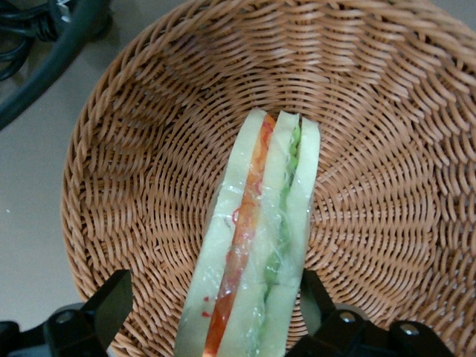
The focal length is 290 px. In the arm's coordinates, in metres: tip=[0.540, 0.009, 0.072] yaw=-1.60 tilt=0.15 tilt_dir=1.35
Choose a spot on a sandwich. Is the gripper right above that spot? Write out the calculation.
Sandwich: at (256, 245)
Going straight down, the gripper lands at: (218, 274)
Error right in the picture ~ 0.023 m
Error up in the picture ~ 0.027 m
Picture right, in the arm's axes = (cos(yaw), sin(yaw)) = (cos(-1.60), sin(-1.60)) = (-0.029, -1.000)
Picture up, in the arm's axes = (-sin(yaw), cos(yaw)) = (1.000, -0.029)
Move = error right * picture right + error up * picture up = 0.023 * (-0.029, -1.000) + 0.027 * (1.000, -0.029) = (0.026, -0.024) m
Goal = tip + move = (0.540, 0.009) + (0.026, -0.024) = (0.566, -0.015) m
Distance to move = sqrt(0.026**2 + (-0.024)**2) = 0.035 m
Lined up (within 0.02 m)? 0.035 >= 0.02, so no
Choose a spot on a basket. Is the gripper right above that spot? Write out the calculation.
Basket: at (134, 187)
Going straight down, the gripper lands at: (218, 274)
Error right in the picture ~ -0.077 m
Error up in the picture ~ 0.042 m
Picture right, in the arm's axes = (cos(yaw), sin(yaw)) = (cos(-1.60), sin(-1.60)) = (-0.029, -1.000)
Picture up, in the arm's axes = (-sin(yaw), cos(yaw)) = (1.000, -0.029)
Move = error right * picture right + error up * picture up = -0.077 * (-0.029, -1.000) + 0.042 * (1.000, -0.029) = (0.044, 0.076) m
Goal = tip + move = (0.540, 0.009) + (0.044, 0.076) = (0.584, 0.085) m
Distance to move = sqrt(0.044**2 + 0.076**2) = 0.088 m
Lined up (within 0.02 m)? 0.088 >= 0.02, so no
